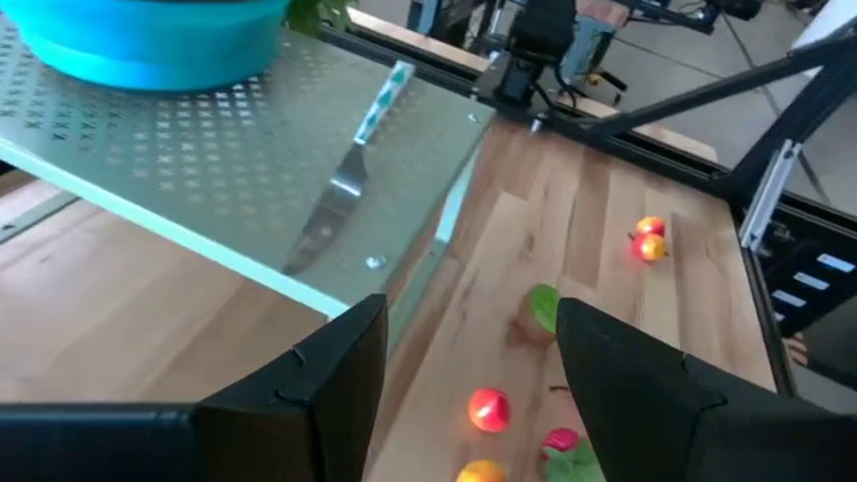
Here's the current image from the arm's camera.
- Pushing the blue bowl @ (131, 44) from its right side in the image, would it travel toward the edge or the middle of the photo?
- the edge
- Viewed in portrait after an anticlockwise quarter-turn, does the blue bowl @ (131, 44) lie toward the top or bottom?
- bottom
